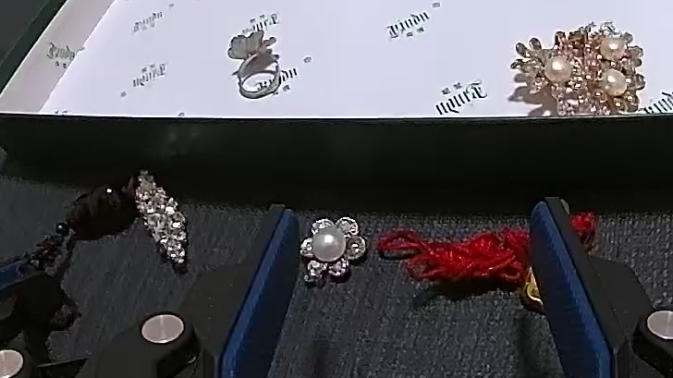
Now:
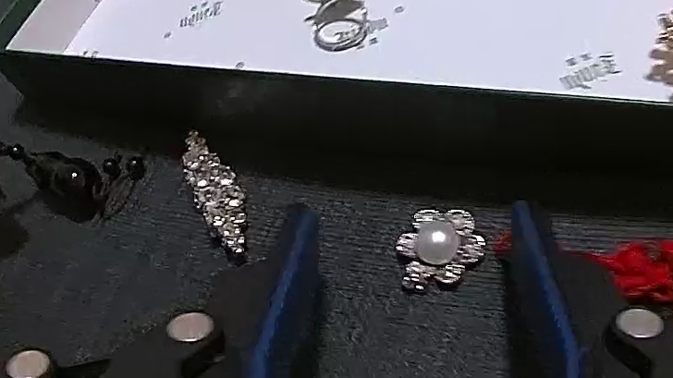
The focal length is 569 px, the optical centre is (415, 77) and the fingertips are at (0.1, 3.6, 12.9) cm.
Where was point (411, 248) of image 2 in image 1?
[309, 250]
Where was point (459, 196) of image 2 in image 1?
[360, 209]
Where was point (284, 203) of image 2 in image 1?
[217, 225]
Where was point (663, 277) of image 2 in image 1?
[507, 260]
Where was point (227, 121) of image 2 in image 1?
[168, 161]
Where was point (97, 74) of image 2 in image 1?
[67, 129]
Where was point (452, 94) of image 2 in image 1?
[345, 125]
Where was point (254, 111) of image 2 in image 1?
[188, 152]
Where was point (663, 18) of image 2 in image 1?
[520, 47]
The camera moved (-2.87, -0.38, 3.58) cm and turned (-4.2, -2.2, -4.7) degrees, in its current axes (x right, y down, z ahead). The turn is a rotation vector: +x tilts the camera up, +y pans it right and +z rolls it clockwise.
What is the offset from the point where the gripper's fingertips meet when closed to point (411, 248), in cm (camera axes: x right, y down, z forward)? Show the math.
Match in image 1: (309, 250)
Lens distortion: small
Corrected for the turn = (309, 250) rotated by (4.2, 2.2, 4.7) degrees = (321, 196)
Shift in x = 321 - 411 = -90 px
Pixels from centre = 321 - 415 = -94 px
Depth = (focal length * move right - pixels from centre * move ahead) / shift = (569 * (-2.87) - (-94) * 3.58) / (-90) = (-1633.03 - (-336.52)) / (-90) = -1296.51 / (-90) = 14.4 cm
Right of the camera ~ -0.1 cm
Down from the camera ~ 4.5 cm
Offset = (right, down, depth) - fingertips = (-0.1, 4.5, 14.4) - (0.1, 3.6, 12.9) = (-0.2, 0.9, 1.5) cm
Between the fingers? maybe
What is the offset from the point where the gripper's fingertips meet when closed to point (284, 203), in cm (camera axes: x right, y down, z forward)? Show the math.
Match in image 1: (217, 225)
Lens distortion: too large to triangulate
Depth by eye ~ 15.5 cm
Right of the camera ~ -3.7 cm
Down from the camera ~ 3.6 cm
Offset = (right, down, depth) - fingertips = (-3.7, 3.6, 15.5) - (0.1, 3.6, 12.9) = (-3.8, 0.0, 2.6) cm
Between the fingers? no
